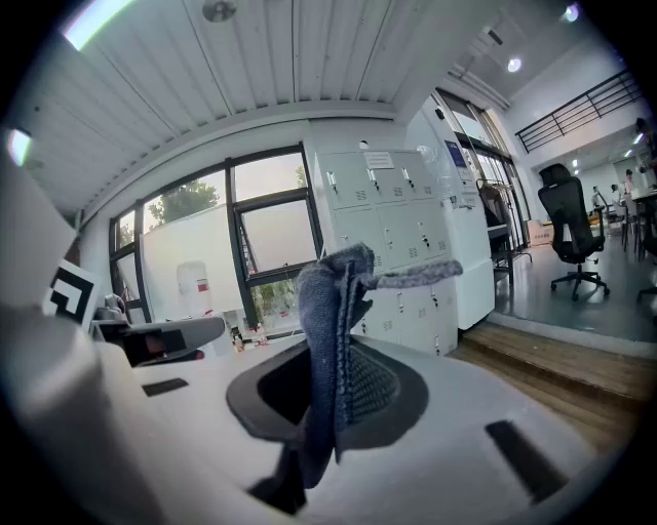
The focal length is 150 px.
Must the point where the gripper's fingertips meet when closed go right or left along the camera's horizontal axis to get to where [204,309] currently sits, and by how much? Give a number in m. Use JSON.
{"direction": "left", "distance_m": 1.037}

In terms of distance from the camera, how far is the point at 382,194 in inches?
39.50

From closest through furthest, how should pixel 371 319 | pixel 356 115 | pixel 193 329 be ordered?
pixel 193 329 → pixel 371 319 → pixel 356 115

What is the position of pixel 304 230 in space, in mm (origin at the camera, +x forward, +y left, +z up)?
(1726, 288, 306)

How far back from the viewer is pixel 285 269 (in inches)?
62.68

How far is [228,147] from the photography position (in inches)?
54.53

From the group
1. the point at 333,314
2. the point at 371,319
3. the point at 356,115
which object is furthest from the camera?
the point at 356,115

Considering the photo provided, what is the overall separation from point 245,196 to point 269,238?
0.60 metres

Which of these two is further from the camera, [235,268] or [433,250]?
[235,268]

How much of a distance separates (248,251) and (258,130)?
4.552 feet

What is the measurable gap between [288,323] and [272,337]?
24.6 cm

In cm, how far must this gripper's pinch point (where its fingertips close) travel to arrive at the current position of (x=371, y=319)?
96.4

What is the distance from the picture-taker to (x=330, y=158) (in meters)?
0.97

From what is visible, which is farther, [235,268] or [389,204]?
[235,268]

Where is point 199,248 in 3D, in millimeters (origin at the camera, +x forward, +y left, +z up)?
(1519, 1541, 100)

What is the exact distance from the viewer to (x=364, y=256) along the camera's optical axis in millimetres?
106

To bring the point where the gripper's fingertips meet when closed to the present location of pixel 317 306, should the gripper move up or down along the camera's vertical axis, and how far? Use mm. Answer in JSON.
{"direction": "up", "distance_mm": 24}

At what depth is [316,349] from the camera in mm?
83

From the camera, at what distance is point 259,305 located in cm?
167.2

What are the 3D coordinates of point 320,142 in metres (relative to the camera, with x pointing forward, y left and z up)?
(1.449, 0.097, 1.247)

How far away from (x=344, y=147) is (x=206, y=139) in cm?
156.6

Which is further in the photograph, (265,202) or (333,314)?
(265,202)

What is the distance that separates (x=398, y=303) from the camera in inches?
38.78

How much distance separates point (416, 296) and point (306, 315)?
3.733 feet

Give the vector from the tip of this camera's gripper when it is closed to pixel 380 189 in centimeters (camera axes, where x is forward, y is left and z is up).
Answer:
(89.7, -36.0, 52.8)

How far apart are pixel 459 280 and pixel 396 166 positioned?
40.22 inches

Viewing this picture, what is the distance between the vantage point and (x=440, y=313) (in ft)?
3.36
